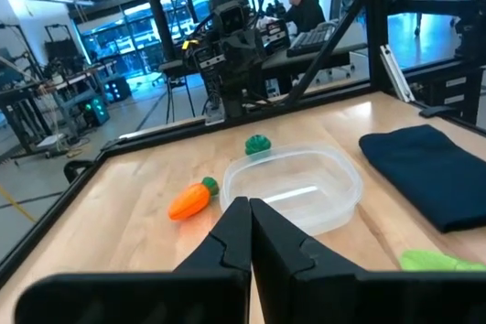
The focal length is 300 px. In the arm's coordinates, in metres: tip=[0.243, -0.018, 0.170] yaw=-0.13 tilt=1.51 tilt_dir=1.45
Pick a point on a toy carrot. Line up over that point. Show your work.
Toy carrot: pixel (192, 199)
Going straight down, the gripper lands: below the image
Offset right in the image ≈ -0.097 m
Offset up in the image ≈ 0.293 m
Image right, in the arm's axes = (cos(yaw), sin(yaw)) = (cos(-0.13), sin(-0.13)) = (0.992, -0.130)
Image up, in the arm's axes = (-sin(yaw), cos(yaw)) = (0.130, 0.992)
Move = offset right * image right + offset up * image up = -0.097 * (0.992, -0.130) + 0.293 * (0.130, 0.992) = (-0.058, 0.303) m
New position = tip + move = (0.243, -0.018) + (-0.058, 0.303) = (0.185, 0.285) m
Distance to move = sqrt((-0.058)^2 + 0.303^2) = 0.309 m
Lined up already (within 0.02 m)? 0.309 >= 0.02, so no
